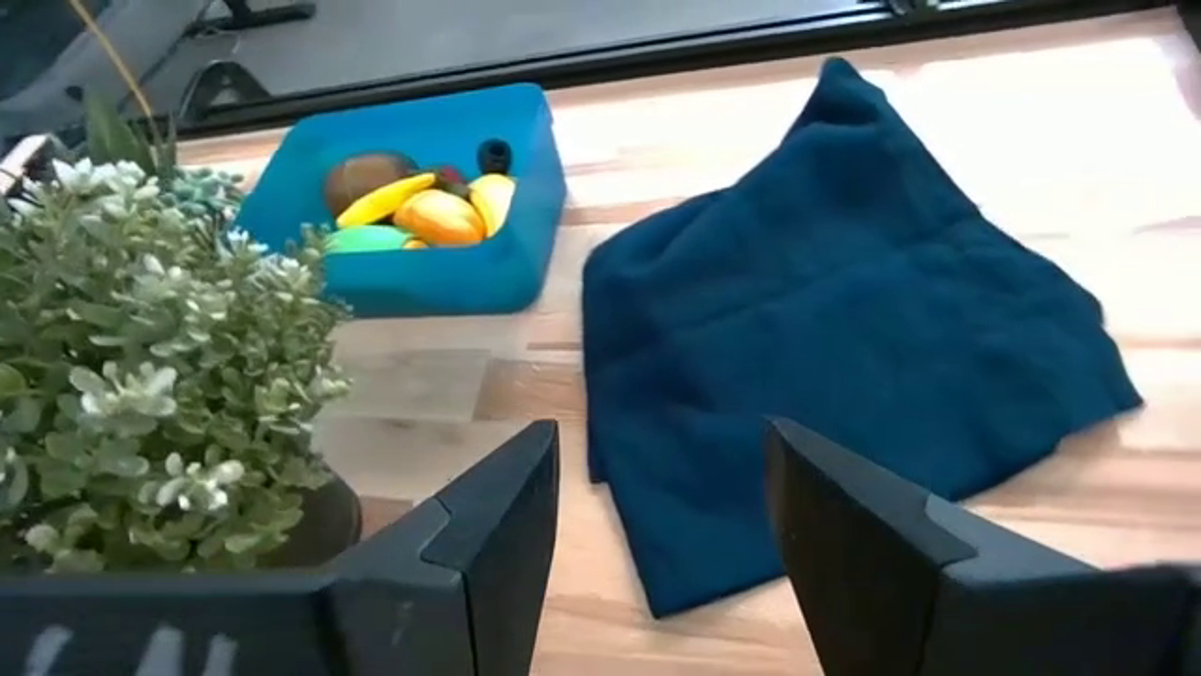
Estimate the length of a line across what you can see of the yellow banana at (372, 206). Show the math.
Real size: about 6.7 cm
Endpoints: (336, 225), (433, 176)
Size in the image = sqrt((433 - 336)^2 + (225 - 176)^2) = 109 px
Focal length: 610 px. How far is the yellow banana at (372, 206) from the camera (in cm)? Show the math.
Distance from the camera = focal length * real size / size in the image = 610 * 6.7 / 109 = 37.5 cm
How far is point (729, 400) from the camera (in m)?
0.281
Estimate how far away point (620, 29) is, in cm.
47.0
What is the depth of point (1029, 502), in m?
0.235
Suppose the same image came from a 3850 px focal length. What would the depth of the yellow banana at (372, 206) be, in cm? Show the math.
Distance from the camera = focal length * real size / size in the image = 3850 * 6.7 / 109 = 236.7 cm
